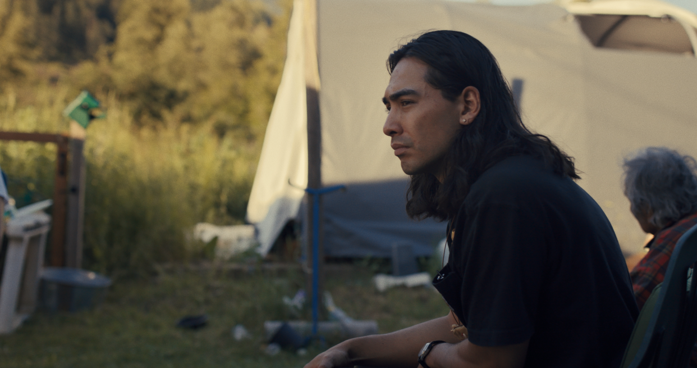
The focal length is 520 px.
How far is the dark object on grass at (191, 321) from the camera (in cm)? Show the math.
Endpoints: (176, 324), (207, 320)
Physical size ≈ 25.2 cm
Size in pixels = √((207 - 176)² + (324 - 320)²) = 31 px
Distance from the camera = focal length × physical size / size in pixels = 520 × 25.2 / 31 = 422.7 cm
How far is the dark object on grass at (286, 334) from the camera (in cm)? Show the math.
Endpoints: (279, 326), (305, 346)
Physical size ≈ 22.2 cm
Size in pixels = √((305 - 279)² + (346 - 326)²) = 33 px
Distance from the camera = focal length × physical size / size in pixels = 520 × 22.2 / 33 = 349.8 cm
